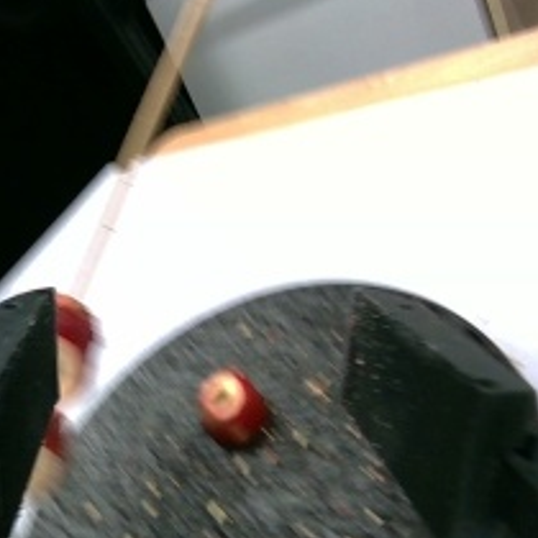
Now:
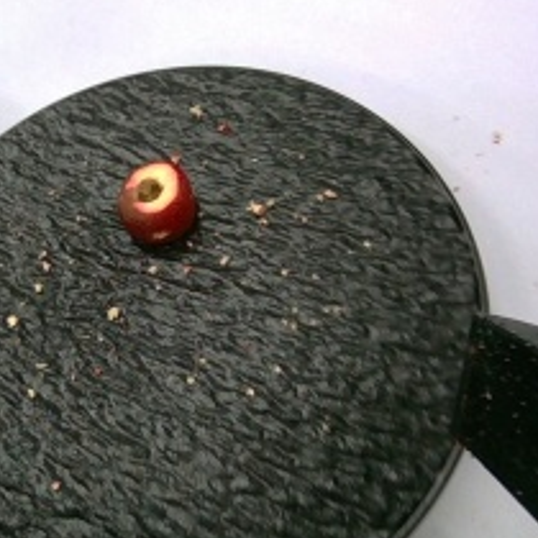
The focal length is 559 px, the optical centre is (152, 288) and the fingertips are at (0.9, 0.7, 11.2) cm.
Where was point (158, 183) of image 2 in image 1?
[227, 392]
